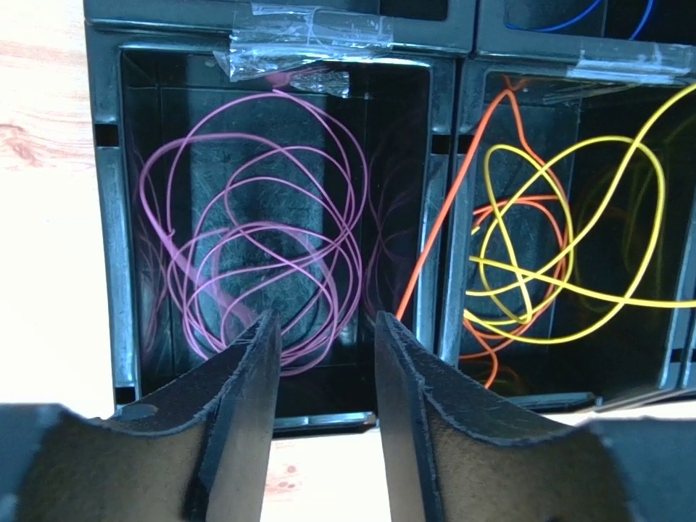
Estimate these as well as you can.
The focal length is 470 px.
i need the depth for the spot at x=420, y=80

It's about 7 inches away.

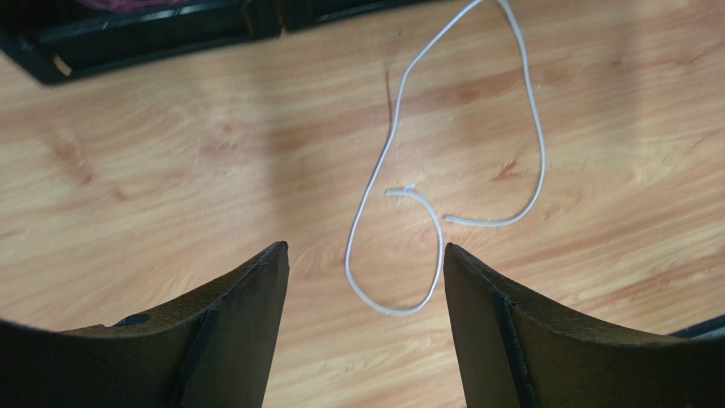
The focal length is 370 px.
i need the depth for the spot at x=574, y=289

It's about 12 inches away.

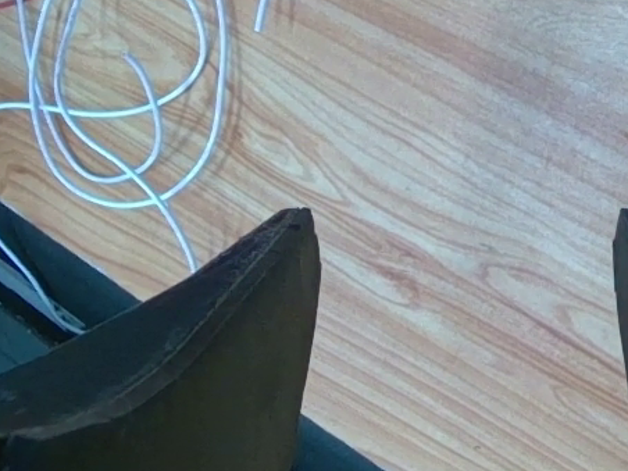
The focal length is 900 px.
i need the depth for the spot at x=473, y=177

It's about 9 inches away.

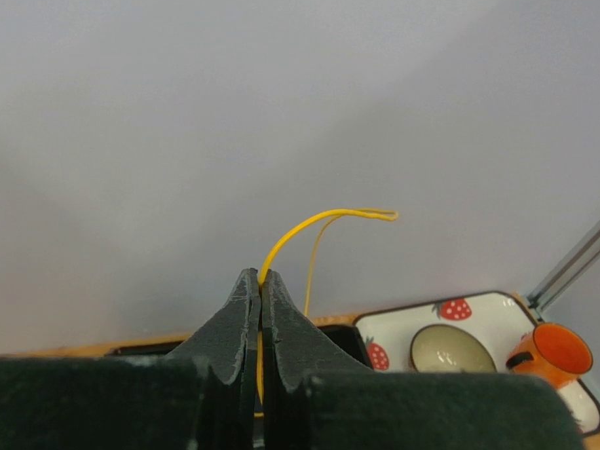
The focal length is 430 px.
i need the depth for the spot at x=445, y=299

It's about 32 inches away.

